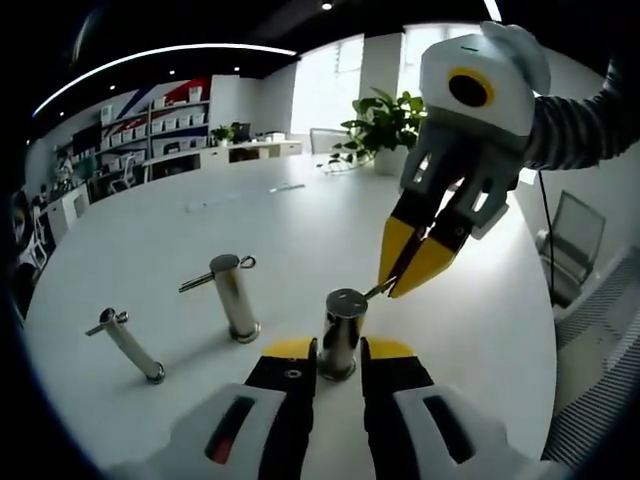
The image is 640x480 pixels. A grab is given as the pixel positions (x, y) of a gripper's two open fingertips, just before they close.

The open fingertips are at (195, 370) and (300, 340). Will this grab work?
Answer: No

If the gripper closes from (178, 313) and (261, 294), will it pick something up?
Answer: Yes

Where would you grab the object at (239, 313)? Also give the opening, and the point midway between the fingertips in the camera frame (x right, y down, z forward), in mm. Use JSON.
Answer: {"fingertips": [[183, 346], [248, 270]], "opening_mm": 80, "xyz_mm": [-75, 39, 121]}

